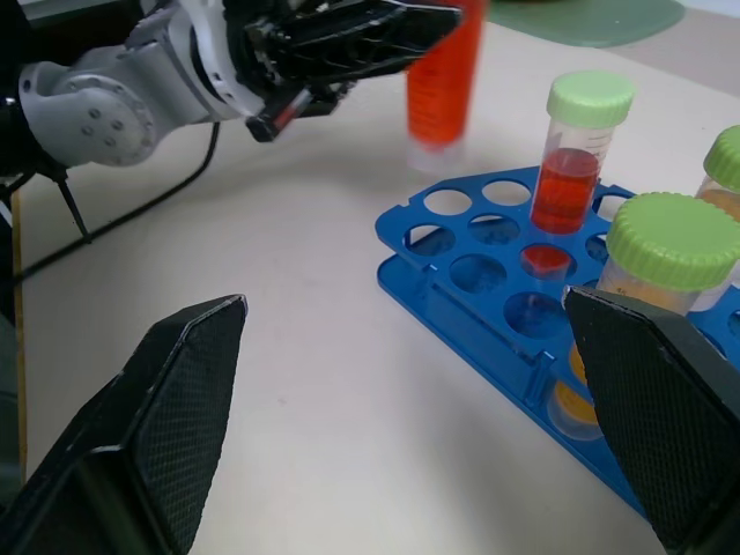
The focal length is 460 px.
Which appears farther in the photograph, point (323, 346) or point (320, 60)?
point (323, 346)

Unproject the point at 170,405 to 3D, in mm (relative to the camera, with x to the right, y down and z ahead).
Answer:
(-27, 18, 65)

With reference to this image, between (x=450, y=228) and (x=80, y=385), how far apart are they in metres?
0.229

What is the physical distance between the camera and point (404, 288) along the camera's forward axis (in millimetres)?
284

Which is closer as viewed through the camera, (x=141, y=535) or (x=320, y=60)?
(x=141, y=535)

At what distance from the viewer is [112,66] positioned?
0.234 metres

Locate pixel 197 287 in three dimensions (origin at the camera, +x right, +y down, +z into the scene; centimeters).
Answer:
(-10.9, 0.7, 30.3)

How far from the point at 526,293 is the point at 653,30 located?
51.2 cm

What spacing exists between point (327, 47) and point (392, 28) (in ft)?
0.090

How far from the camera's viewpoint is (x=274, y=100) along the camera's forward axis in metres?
0.198

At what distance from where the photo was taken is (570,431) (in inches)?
8.21

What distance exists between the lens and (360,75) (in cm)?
18.8

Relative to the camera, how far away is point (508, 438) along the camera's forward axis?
0.222 metres

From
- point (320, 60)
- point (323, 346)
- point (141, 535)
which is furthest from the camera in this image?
point (323, 346)

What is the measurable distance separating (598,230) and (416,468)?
157 mm

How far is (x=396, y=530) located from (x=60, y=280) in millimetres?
277

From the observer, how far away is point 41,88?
0.795 feet

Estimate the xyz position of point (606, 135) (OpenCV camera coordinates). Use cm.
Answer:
(11.1, -6.4, 20.8)

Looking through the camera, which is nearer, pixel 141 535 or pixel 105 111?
pixel 141 535

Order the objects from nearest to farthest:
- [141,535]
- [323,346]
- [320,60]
[141,535], [320,60], [323,346]

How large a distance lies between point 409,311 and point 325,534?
0.127m

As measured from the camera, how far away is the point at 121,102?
0.787 ft

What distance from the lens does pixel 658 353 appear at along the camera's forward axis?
0.229 feet
